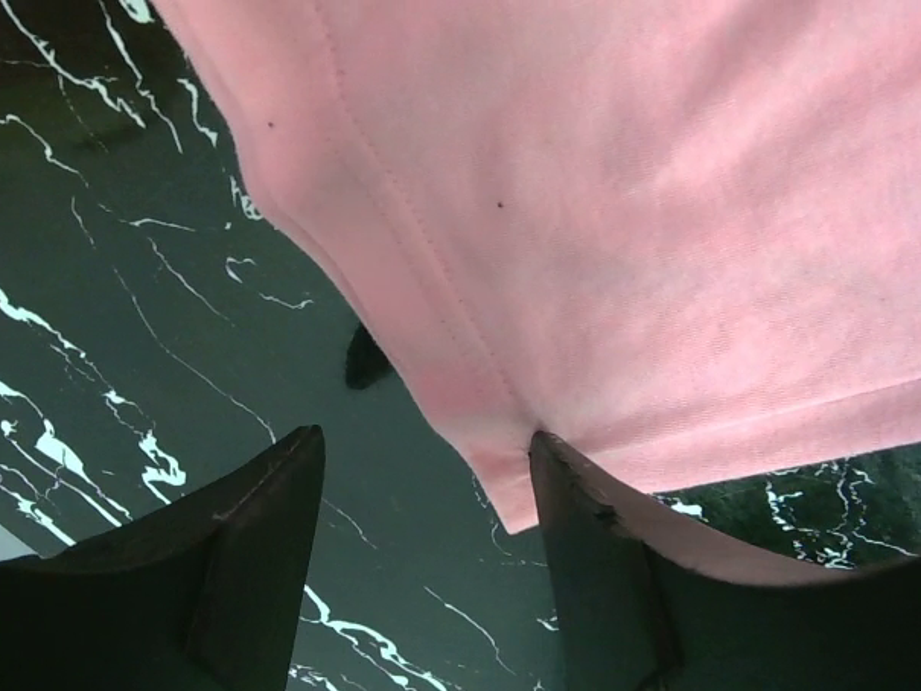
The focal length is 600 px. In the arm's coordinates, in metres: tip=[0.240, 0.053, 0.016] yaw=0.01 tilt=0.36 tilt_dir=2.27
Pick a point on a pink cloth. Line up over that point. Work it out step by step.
Pink cloth: at (621, 227)
Going straight down, the gripper lands at: (437, 423)
Offset right in the picture ≈ 0.037 m
Offset up in the picture ≈ 0.059 m
Picture right, in the arm's axes = (cos(yaw), sin(yaw)) = (cos(0.01), sin(0.01)) = (1.000, 0.010)
Picture up, in the arm's axes = (-sin(yaw), cos(yaw)) = (-0.010, 1.000)
Move = offset right · picture right + offset up · picture up = 0.037 · (1.000, 0.010) + 0.059 · (-0.010, 1.000) = (0.036, 0.059) m
New position = tip + move = (0.240, 0.053) + (0.036, 0.059) = (0.276, 0.112) m
Length of the move = √(0.036² + 0.059²) = 0.069 m
Already lined up (within 0.02 m)? 0.069 ≥ 0.02, so no
